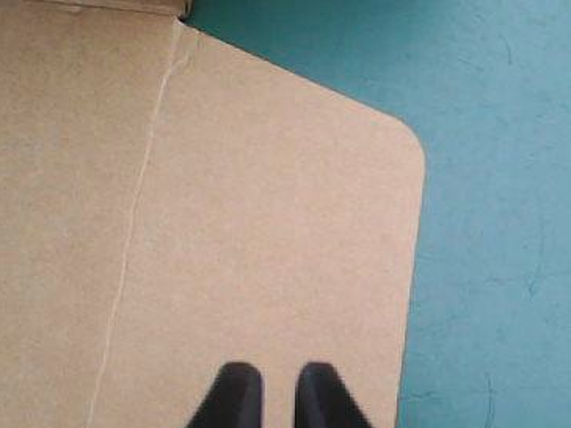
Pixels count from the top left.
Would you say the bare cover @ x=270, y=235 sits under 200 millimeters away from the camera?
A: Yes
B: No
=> B
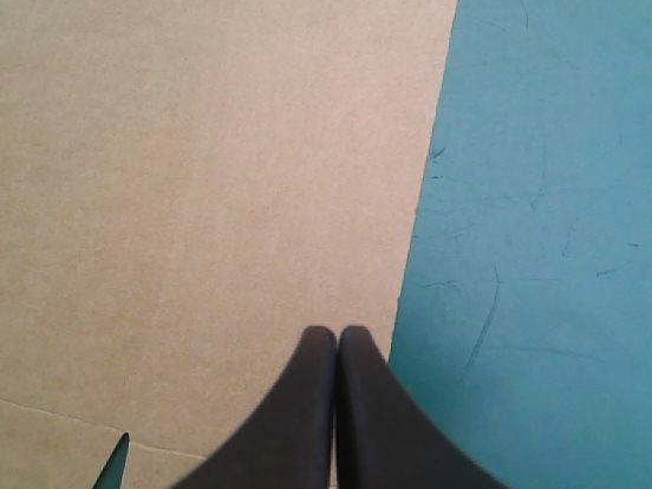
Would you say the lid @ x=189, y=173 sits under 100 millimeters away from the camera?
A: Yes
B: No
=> B
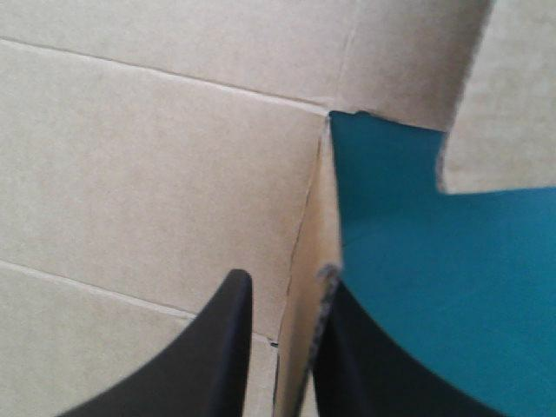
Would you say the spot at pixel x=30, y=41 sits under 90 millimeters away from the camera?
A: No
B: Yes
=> A
